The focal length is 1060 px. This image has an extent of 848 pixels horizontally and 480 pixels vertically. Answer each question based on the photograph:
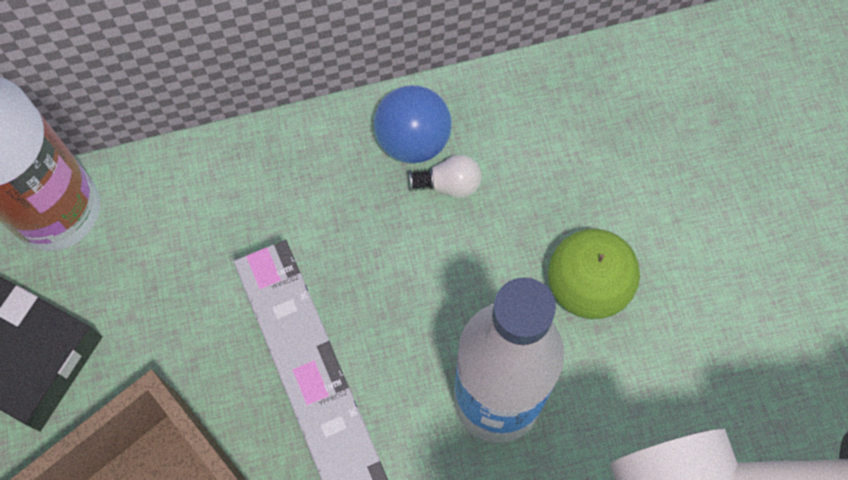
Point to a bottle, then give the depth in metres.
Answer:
[508,362], 0.558 metres

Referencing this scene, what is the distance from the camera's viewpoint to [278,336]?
0.652 metres

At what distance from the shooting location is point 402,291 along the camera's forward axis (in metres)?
0.757

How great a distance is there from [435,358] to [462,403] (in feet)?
0.261

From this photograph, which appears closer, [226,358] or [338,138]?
[226,358]

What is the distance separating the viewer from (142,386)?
659 mm

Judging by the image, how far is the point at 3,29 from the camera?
0.961 metres

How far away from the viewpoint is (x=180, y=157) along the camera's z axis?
31.24 inches

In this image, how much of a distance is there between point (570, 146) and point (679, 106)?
0.091m

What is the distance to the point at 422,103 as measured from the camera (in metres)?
0.745

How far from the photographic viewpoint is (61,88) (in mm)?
1076

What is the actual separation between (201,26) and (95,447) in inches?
19.74

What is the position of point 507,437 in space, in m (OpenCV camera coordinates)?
(0.055, 0.131, 0.701)

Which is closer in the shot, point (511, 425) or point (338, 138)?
point (511, 425)

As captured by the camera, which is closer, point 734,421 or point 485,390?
point 485,390

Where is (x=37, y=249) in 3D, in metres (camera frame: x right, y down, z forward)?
(-0.281, 0.007, 0.769)

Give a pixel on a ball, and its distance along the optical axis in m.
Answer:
[412,124], 0.742 m

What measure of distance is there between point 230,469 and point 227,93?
2.005 feet

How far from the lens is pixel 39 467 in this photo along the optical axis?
643 mm
